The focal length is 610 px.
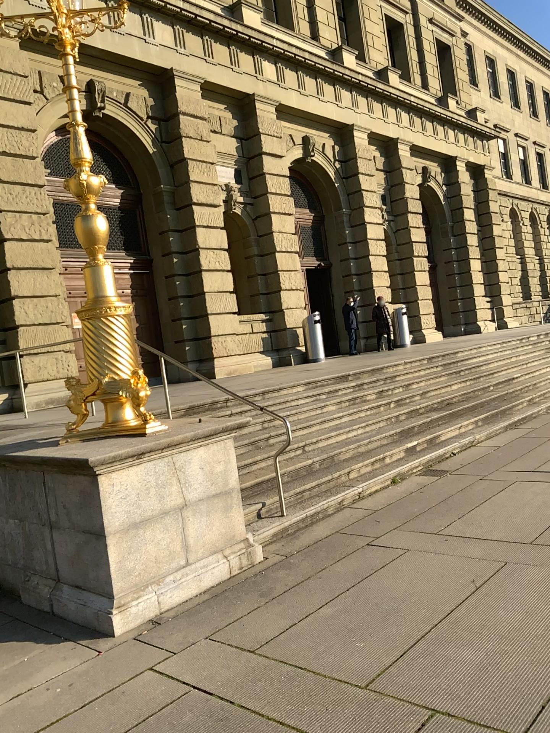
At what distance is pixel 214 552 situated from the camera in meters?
4.56

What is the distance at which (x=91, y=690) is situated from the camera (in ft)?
10.4

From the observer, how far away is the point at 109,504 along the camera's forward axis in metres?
3.94

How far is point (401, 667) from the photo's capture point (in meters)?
2.94

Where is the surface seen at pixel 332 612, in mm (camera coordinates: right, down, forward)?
(351, 1523, 3658)

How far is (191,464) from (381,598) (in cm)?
160

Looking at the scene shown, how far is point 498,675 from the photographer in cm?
277

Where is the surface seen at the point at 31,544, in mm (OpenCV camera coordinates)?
(-1784, 1368, 4500)

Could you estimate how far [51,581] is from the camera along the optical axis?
14.5 ft

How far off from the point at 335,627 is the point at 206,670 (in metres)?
0.76

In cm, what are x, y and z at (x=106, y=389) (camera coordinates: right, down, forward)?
(-127, 24, 464)

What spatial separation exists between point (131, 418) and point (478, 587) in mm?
2666

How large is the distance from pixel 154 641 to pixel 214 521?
1.07m

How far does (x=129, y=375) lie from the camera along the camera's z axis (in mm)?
4617

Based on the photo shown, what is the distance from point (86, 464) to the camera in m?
4.01

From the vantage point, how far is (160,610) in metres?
4.11
